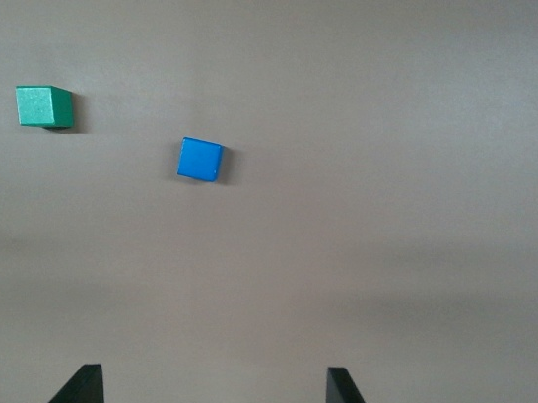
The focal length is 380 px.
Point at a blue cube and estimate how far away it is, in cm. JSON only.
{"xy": [200, 157], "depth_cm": 49.7}
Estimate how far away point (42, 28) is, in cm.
51.8
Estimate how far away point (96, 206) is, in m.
0.570
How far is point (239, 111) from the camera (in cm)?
52.8
